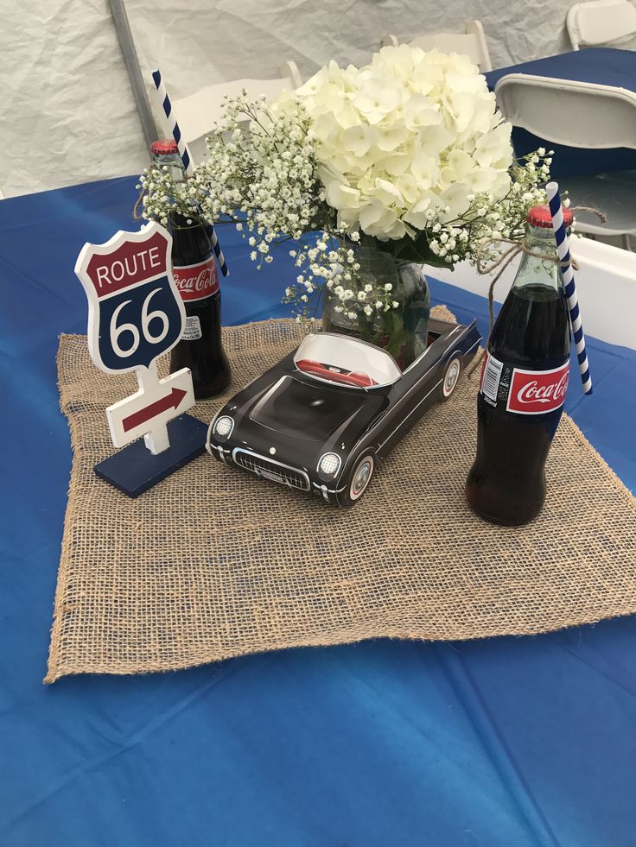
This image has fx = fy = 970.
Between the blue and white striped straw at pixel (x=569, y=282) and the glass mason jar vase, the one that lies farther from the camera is the glass mason jar vase.
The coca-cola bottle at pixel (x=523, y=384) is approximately 6.3 centimetres in width.
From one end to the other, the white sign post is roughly 21.0 centimetres.
